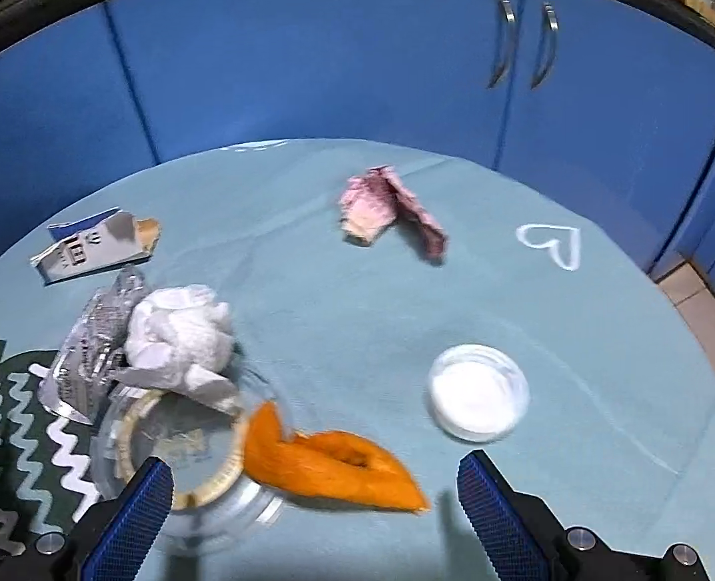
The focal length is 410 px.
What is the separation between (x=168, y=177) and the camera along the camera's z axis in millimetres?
292

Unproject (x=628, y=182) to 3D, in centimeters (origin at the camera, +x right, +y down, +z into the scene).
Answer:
(50.4, -21.7, 62.5)

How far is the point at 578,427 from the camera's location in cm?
15.4

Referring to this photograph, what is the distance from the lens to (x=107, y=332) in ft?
0.514

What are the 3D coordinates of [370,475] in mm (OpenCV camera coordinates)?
(5, 61, 126)

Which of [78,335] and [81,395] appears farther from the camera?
[78,335]

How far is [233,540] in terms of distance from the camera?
0.405 feet

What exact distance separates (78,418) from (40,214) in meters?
0.252

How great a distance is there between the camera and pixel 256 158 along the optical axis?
0.979 ft

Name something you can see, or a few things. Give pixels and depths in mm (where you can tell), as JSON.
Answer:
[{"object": "orange peel", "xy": [336, 468], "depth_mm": 123}, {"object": "white lid", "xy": [479, 391], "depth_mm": 157}, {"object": "clear glass dish", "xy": [182, 448]}, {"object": "round teal bench", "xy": [356, 321], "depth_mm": 191}, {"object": "crumpled pink wrapper", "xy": [389, 211], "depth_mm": 233}]

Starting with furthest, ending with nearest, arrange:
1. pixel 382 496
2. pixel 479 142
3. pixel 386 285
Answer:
pixel 479 142 > pixel 386 285 > pixel 382 496

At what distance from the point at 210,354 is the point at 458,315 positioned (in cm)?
11.6

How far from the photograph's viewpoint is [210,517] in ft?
0.422

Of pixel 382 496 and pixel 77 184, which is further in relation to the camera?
pixel 77 184

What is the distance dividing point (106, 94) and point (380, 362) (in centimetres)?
28.9

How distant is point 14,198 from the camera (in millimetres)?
263

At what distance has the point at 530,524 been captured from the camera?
73 millimetres

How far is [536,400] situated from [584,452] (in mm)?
32
